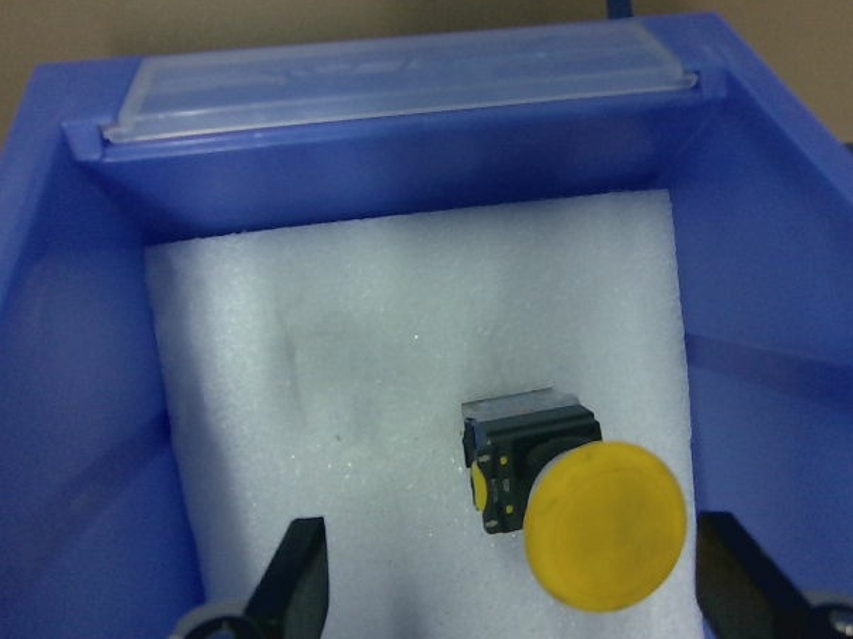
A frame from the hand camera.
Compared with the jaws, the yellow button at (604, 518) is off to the right.
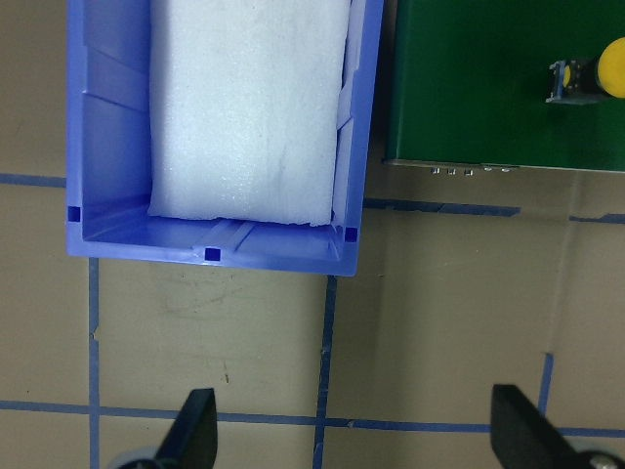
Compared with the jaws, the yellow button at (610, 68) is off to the right.
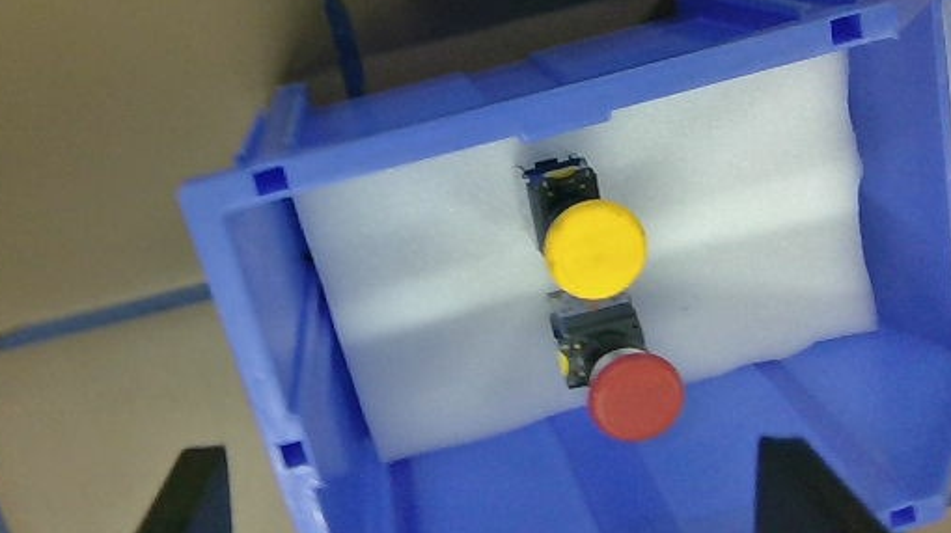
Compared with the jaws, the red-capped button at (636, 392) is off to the right.
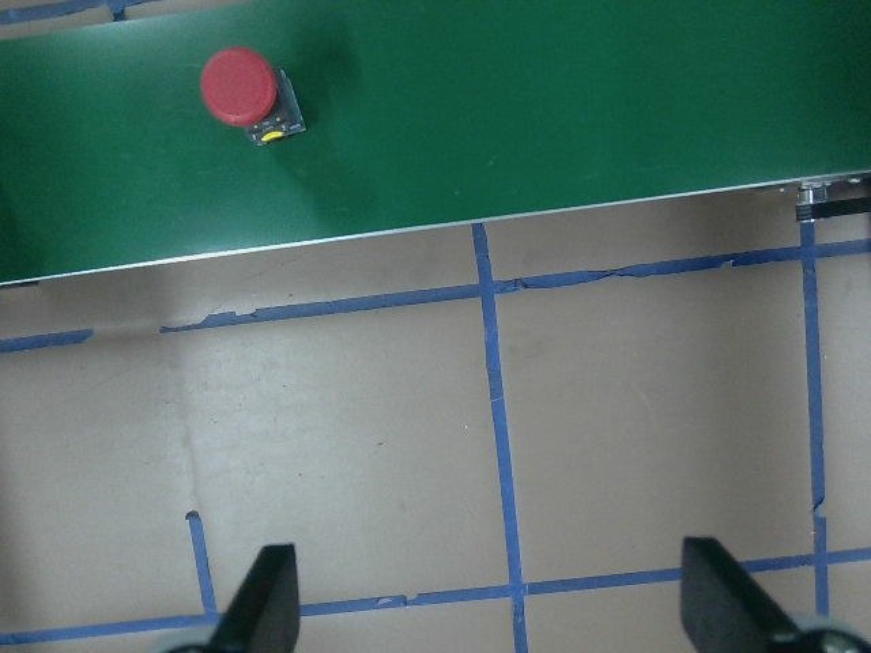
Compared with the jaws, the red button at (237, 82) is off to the left.
